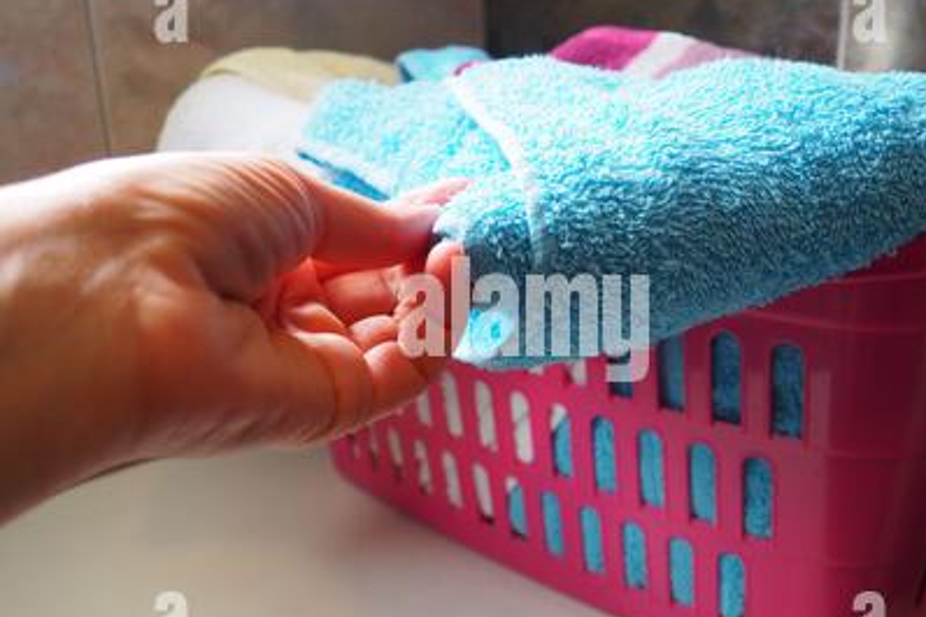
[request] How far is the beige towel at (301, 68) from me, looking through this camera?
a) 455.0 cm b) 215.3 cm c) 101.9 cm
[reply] c) 101.9 cm
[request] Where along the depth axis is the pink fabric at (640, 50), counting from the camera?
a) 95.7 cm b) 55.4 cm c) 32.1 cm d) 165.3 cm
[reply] a) 95.7 cm
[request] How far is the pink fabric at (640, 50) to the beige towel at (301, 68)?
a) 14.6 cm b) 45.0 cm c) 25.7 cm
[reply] c) 25.7 cm
